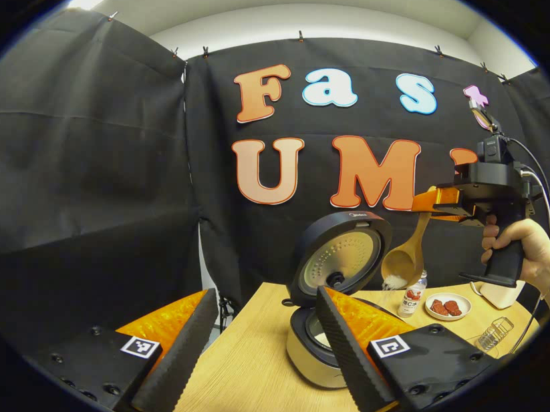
The direct distance between the surface at <312, 298> and the surface at <432, 272> works out to 68.0 centimeters.
The surface at <391, 285> sits 31.5 centimeters from the camera.
The surface at <255, 282> appears at a camera distance of 101.0 centimeters.
The surface at <317, 69> has a depth from the camera of 72.9 centimeters.
From where the picture was taken, the surface at <432, 272> is about 70.6 centimeters away.
The camera depth at the surface at <435, 280> is 70.2 centimeters.
The segment joining the surface at <391, 285> and the surface at <317, 69> has a length of 92.3 centimeters.
Looking at the surface at <312, 298> and the surface at <218, 97>, what sits nearer the lens is the surface at <312, 298>.
